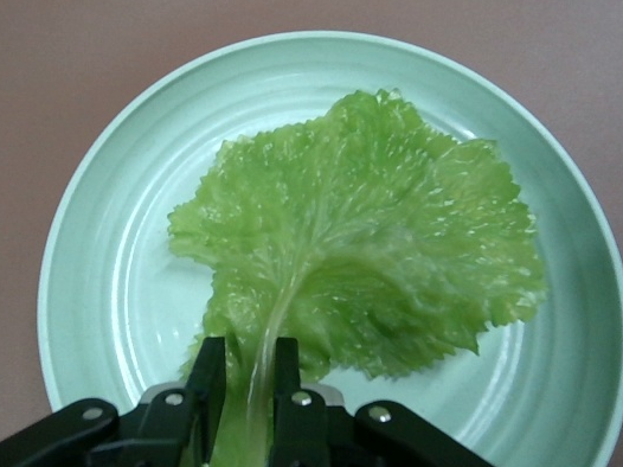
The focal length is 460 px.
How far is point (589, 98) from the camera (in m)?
0.213
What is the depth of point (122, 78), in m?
0.216
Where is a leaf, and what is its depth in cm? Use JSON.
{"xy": [370, 240], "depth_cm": 15.8}
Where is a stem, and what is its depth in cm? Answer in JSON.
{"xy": [249, 416], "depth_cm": 13.8}
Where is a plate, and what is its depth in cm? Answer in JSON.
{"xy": [108, 251], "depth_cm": 17.2}
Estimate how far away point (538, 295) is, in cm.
15.2
